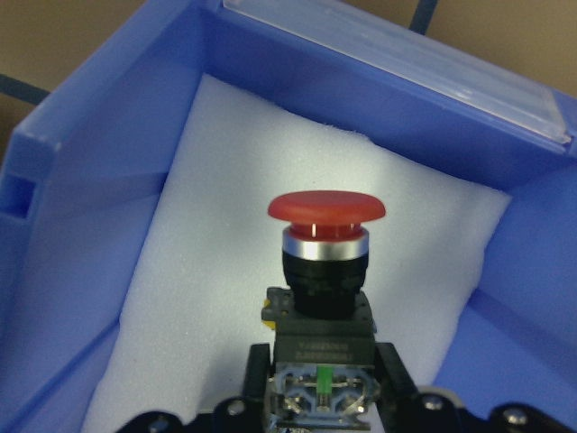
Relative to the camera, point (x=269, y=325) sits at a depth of 0.15 meters.
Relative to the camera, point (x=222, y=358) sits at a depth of 0.23 meters.
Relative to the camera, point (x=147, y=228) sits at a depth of 0.22 meters.
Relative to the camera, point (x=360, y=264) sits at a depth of 0.14 meters.
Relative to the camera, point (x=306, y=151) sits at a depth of 0.22 meters.
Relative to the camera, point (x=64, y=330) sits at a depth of 0.16 meters.
